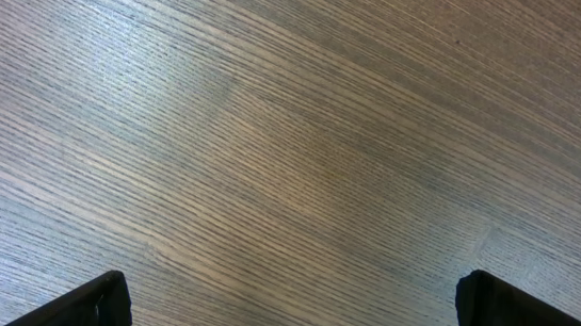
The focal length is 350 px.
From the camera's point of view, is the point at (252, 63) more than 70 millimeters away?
Yep
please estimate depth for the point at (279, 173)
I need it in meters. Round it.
Approximately 0.18 meters
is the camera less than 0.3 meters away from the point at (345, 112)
Yep
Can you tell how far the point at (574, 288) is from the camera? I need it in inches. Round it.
Approximately 8 inches
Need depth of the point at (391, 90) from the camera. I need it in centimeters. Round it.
Approximately 18 centimeters
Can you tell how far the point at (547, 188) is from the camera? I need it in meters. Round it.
Approximately 0.19 meters
